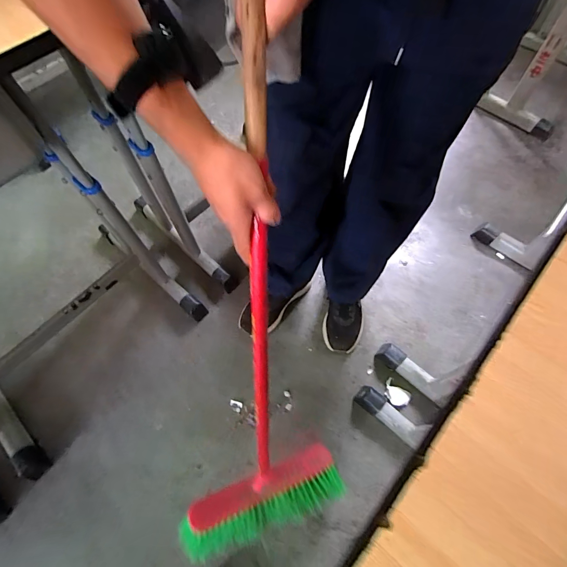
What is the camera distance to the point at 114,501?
0.832m

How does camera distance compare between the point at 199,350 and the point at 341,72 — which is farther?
the point at 199,350

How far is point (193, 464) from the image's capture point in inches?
31.95

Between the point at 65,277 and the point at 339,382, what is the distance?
2.963 feet

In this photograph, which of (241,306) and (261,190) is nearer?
(261,190)

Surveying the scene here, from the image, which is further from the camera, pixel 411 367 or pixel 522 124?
pixel 522 124

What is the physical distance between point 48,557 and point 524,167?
185.6 centimetres

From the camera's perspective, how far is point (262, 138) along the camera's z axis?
323 mm

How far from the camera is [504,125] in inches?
48.23

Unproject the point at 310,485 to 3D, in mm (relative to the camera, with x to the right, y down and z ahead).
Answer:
(55, 407, 664)

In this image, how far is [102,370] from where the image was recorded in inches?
36.28

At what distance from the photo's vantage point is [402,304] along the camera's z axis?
98.1 cm

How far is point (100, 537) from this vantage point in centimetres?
81.3

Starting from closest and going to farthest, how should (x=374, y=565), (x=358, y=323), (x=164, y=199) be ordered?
(x=374, y=565) < (x=164, y=199) < (x=358, y=323)

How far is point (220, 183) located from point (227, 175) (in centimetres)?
1.1

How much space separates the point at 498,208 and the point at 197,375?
3.862ft

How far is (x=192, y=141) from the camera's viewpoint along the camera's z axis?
0.283 m

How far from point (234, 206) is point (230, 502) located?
56.7cm

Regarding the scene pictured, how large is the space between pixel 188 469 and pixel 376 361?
548 mm

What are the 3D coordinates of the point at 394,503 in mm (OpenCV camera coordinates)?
(49, 97, 145)

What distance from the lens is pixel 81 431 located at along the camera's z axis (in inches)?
33.48

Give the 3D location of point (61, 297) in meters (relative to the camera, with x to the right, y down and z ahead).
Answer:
(-0.686, 0.044, 1.021)

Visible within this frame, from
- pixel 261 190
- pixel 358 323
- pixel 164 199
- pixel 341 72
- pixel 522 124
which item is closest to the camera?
pixel 261 190
